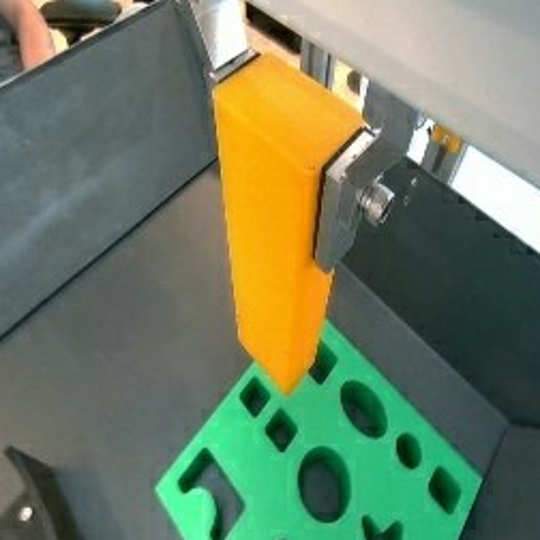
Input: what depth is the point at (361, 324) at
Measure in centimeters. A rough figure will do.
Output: Its depth is about 45 cm.
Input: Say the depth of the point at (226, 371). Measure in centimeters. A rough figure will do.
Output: I'd estimate 42 cm.
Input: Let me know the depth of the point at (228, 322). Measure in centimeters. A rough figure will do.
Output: It's about 45 cm away.
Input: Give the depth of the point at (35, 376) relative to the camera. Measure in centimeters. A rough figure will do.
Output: Roughly 42 cm from the viewpoint.
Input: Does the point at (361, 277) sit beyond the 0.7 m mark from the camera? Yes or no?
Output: no
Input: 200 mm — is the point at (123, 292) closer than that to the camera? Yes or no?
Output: no
